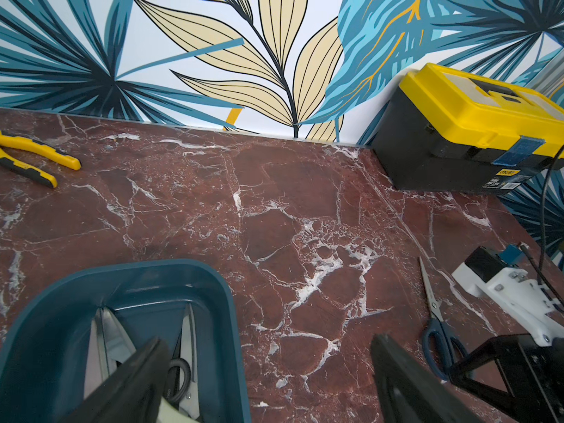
Prompt: Is point column 418, row 365 in excess of 0.04 metres from the lens?
Response: Yes.

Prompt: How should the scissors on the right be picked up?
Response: Grasp them by the handles and keep clear of the pointed blades.

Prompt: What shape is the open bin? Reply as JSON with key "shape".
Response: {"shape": "rectangular with rounded corners"}

Prompt: Check whether the distance from the camera to point column 333, row 191 exceeds 0.7 metres.
Response: No.

Prompt: Which object, the rounded plastic bin at column 157, row 267 or point column 218, row 35, has more distance to the camera?
Response: Point column 218, row 35.

Prompt: depth of point column 289, row 275
Response: 0.327 metres.

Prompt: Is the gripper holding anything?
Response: No, its fingers are spread wide apart with nothing held between them.

